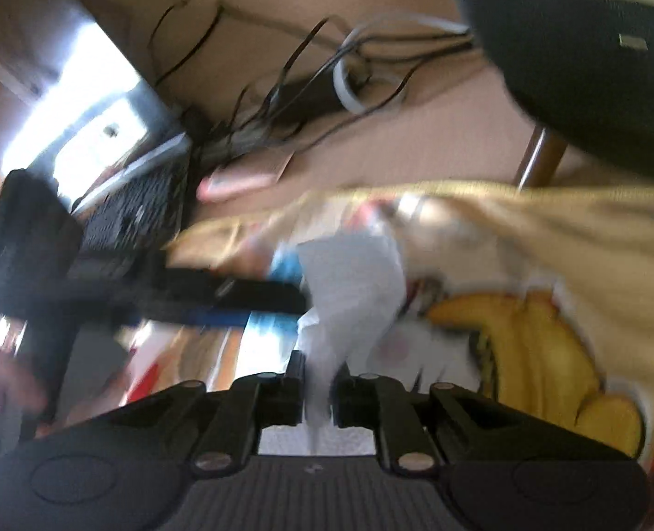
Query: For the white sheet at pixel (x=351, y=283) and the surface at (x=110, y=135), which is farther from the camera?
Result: surface at (x=110, y=135)
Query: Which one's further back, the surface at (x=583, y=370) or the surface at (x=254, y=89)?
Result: surface at (x=254, y=89)
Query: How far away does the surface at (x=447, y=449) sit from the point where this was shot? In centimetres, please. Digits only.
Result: 6.1
